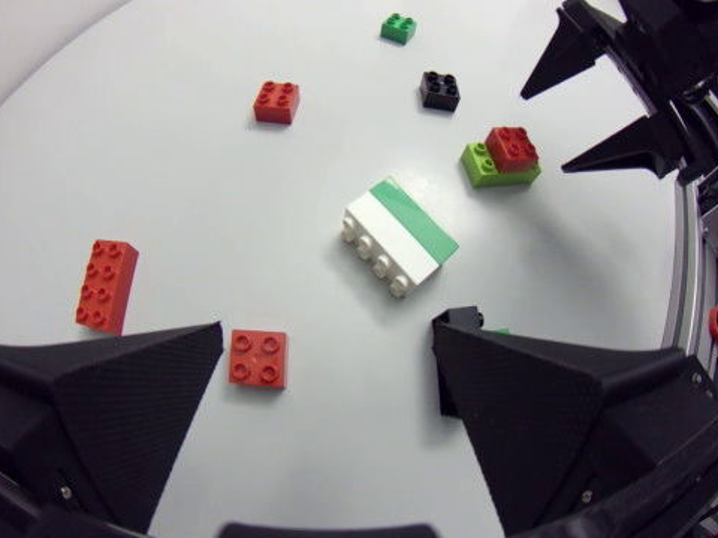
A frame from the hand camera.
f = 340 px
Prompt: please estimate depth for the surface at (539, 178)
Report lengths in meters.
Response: 0.267 meters.

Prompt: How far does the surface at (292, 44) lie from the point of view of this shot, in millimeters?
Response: 298 millimeters.

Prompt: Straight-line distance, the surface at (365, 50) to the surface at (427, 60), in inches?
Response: 2.6 inches.

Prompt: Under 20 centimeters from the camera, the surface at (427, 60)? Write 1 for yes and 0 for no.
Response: 0

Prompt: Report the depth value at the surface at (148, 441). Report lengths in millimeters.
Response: 60 millimeters.

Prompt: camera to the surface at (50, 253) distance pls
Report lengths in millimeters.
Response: 198 millimeters.

